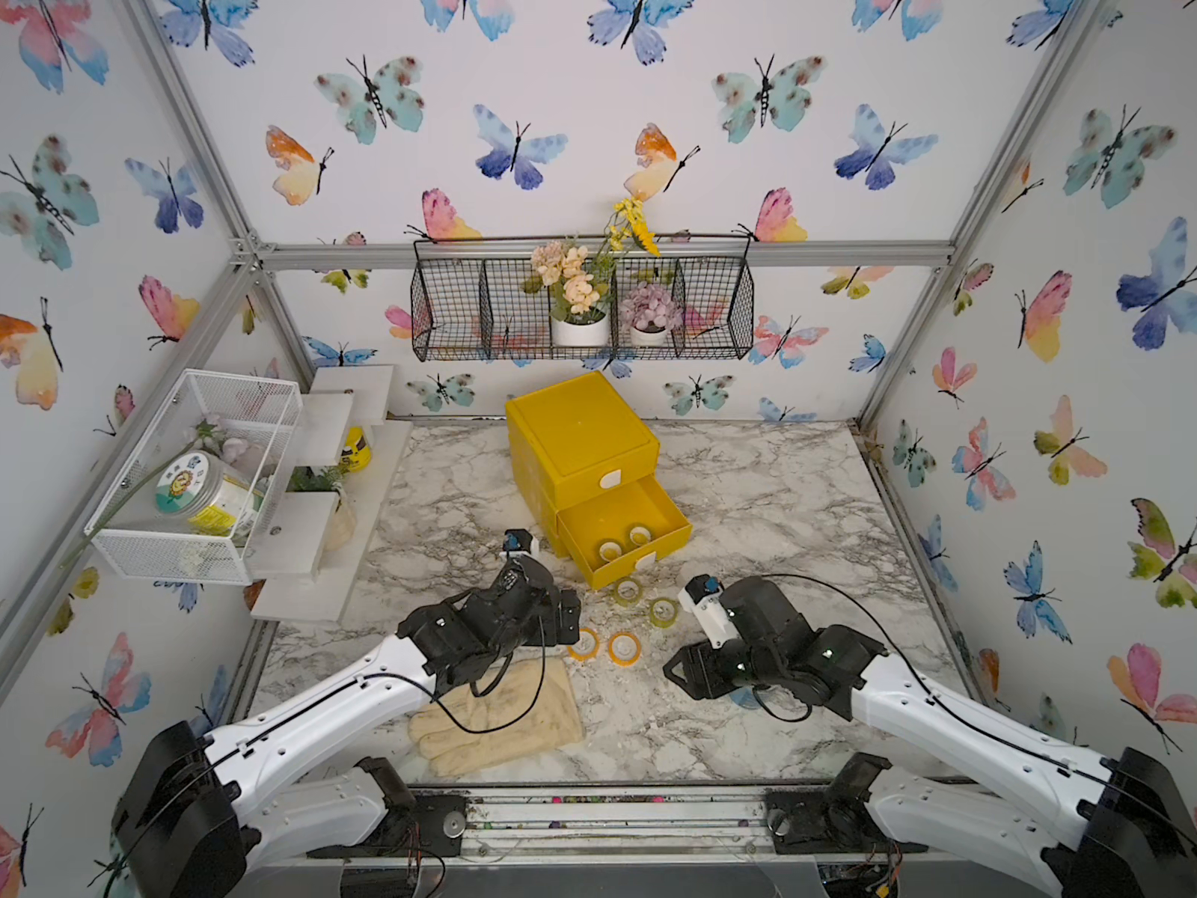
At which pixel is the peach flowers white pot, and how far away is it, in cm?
(574, 278), 81.9 cm
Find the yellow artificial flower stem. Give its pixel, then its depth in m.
(625, 225), 0.838 m
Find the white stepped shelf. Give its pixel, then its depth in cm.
(313, 552), 84.0 cm
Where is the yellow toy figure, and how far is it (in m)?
(359, 454), 1.095 m
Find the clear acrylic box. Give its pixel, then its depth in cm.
(197, 498), 63.3 cm
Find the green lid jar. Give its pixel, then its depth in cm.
(194, 480), 64.3 cm
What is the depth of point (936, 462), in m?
1.049
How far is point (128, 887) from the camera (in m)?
0.704
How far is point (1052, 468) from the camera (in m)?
0.782
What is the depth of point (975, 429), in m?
0.940
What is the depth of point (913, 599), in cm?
97.2
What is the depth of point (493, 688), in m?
0.674
